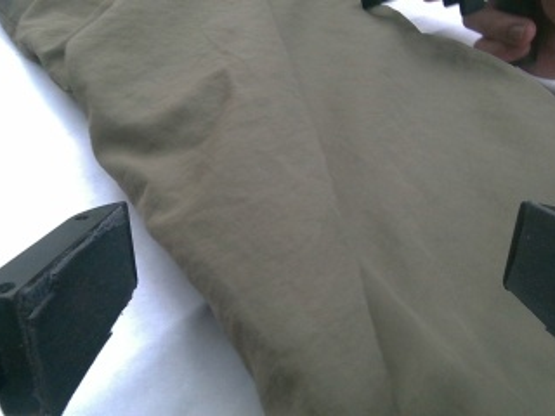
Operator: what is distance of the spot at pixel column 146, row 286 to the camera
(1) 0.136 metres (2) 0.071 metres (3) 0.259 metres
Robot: 1
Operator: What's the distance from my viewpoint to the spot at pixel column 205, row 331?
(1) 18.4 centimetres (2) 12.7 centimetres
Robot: 2
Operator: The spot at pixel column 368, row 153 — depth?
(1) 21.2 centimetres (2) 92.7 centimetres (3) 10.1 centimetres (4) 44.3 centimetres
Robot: 1
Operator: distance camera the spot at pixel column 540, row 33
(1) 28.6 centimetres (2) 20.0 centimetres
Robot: 1
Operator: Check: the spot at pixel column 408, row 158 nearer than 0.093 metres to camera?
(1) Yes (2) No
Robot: 2
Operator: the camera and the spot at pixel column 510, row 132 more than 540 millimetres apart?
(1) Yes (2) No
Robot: 2
